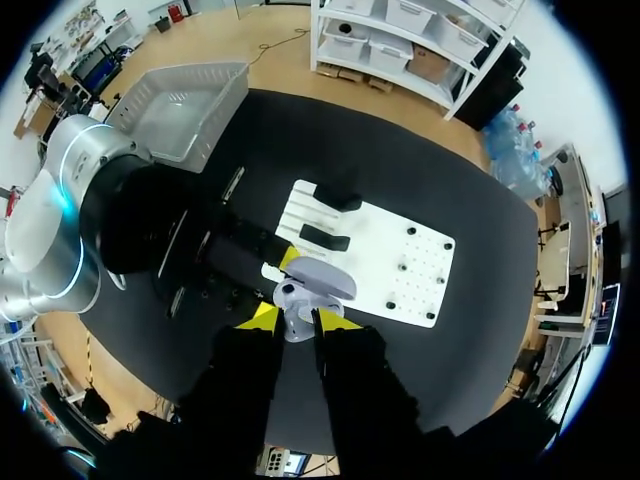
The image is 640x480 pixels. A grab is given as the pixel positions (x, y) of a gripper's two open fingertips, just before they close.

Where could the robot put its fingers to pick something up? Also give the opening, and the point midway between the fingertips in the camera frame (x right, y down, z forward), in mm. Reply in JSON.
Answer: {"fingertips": [[317, 254], [327, 226]], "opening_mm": 41, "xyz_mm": [22, 10, 299]}

